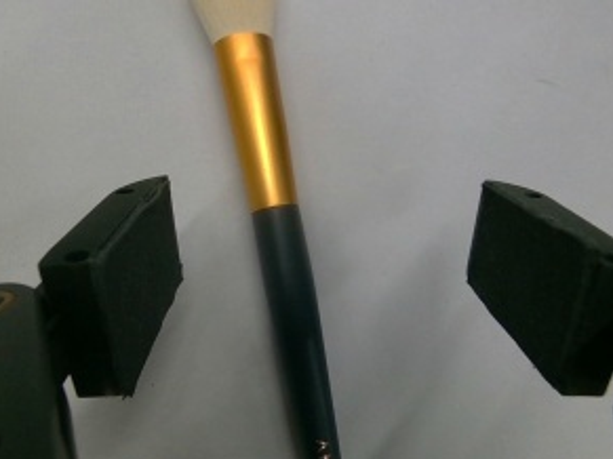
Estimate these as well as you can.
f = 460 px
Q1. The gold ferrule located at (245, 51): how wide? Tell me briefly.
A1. Looks like 1.3 cm.

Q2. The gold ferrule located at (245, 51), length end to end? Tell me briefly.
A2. around 4.6 cm

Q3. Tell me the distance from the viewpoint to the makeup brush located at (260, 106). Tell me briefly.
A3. Around 11.8 cm.

